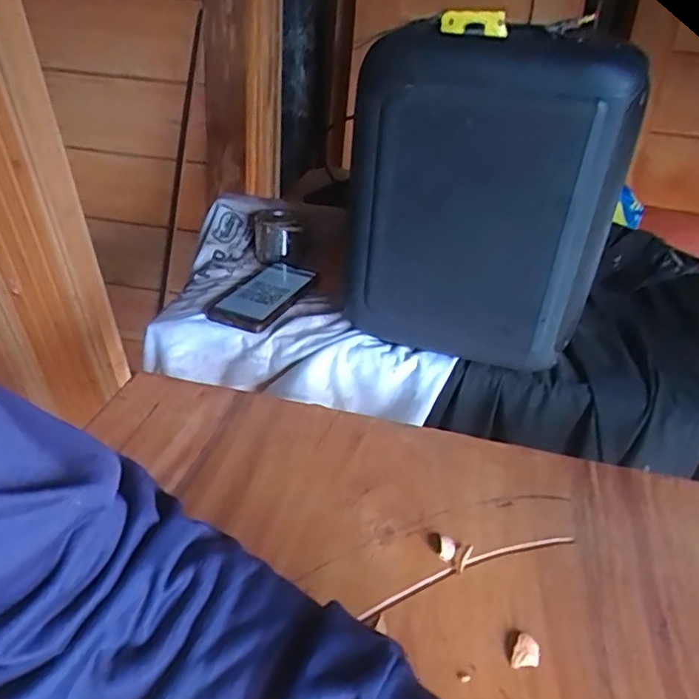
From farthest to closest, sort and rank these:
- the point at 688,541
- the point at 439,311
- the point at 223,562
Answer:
1. the point at 439,311
2. the point at 688,541
3. the point at 223,562

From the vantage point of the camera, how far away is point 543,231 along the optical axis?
0.534 meters

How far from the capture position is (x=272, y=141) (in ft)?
5.687

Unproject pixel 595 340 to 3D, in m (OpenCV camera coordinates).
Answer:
(0.292, -0.011, 0.691)

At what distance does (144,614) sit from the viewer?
0.845ft

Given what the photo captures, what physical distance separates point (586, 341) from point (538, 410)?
0.364 ft

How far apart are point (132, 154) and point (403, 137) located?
1.421 metres

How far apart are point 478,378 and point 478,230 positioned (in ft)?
0.601

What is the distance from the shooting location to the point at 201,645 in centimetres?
25.0

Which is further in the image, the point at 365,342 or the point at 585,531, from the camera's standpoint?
the point at 365,342

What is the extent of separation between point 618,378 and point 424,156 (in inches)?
13.29

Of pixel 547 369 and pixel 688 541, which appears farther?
pixel 547 369

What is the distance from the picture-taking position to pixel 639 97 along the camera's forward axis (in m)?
0.476

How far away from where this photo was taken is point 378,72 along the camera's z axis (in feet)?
1.708

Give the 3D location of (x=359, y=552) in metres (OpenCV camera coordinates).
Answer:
(0.007, 0.144, 0.416)

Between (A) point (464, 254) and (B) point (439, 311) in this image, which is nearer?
(A) point (464, 254)

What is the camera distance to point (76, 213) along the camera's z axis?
845 mm

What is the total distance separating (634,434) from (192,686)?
1.767 feet

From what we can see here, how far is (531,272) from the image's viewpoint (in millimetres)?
555

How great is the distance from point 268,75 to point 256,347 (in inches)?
46.06

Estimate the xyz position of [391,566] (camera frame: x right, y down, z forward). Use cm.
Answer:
(2.9, 15.1, 40.9)

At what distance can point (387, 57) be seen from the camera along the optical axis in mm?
517

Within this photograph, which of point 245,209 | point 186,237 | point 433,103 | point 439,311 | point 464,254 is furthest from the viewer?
point 186,237
